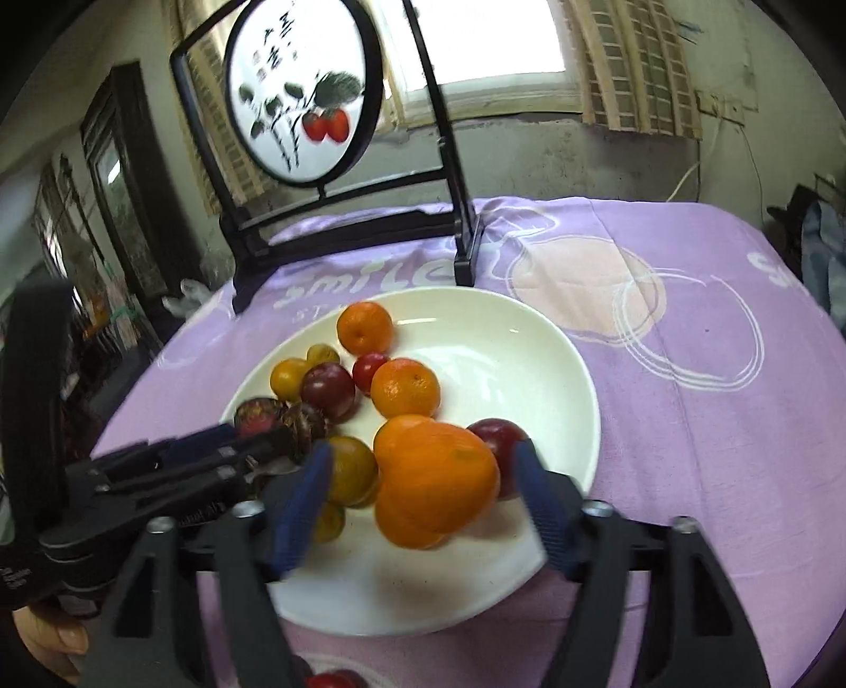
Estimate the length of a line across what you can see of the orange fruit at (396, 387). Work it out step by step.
Real size ≈ 4.2 cm
Endpoints: (371, 389), (439, 385)
Apparent size = √((439 - 371)² + (389 - 385)²) = 68 px
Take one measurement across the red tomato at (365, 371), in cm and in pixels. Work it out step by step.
Real size ≈ 2.7 cm
Endpoints: (357, 386), (377, 352)
Apparent size = √((377 - 357)² + (386 - 352)²) = 39 px
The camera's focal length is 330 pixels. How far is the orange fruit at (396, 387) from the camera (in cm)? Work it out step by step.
Distance from the camera = focal length · real size / apparent size = 330 · 4.2 / 68 = 20.4 cm
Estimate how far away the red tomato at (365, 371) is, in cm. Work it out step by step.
Distance from the camera = focal length · real size / apparent size = 330 · 2.7 / 39 = 22.8 cm
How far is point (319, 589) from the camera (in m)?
0.129
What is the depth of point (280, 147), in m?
0.331
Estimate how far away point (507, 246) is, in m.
0.353
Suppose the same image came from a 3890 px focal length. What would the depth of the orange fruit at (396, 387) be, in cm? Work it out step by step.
Distance from the camera = focal length · real size / apparent size = 3890 · 4.2 / 68 = 240.3 cm
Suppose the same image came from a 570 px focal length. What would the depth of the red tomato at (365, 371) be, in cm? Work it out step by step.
Distance from the camera = focal length · real size / apparent size = 570 · 2.7 / 39 = 39.5 cm
